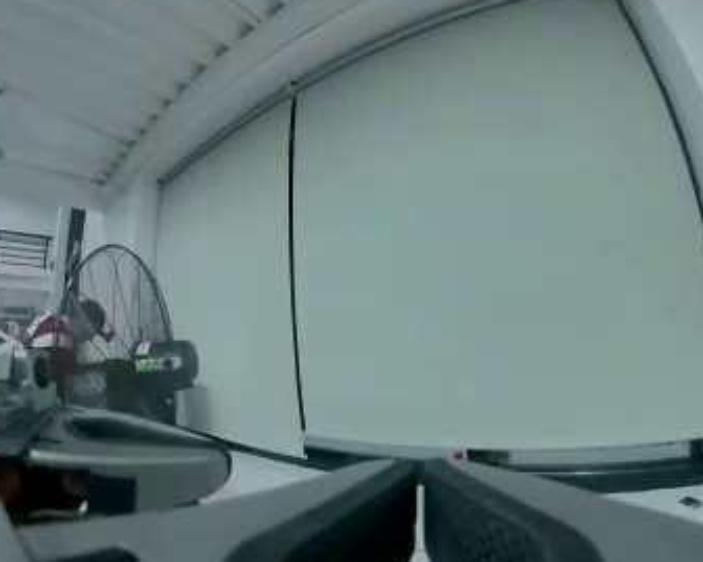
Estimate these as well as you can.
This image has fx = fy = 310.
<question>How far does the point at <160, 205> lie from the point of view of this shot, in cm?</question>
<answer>I'd estimate 276.4 centimeters.</answer>
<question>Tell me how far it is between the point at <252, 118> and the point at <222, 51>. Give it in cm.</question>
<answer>About 51.6 centimeters.</answer>
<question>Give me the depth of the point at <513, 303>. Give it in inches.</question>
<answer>Roughly 40.3 inches from the viewpoint.</answer>
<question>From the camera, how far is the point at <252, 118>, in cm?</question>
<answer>It's roughly 205.3 centimeters from the lens.</answer>
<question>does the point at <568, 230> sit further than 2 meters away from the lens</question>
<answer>Nope</answer>
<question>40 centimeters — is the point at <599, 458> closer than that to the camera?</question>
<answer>Nope</answer>
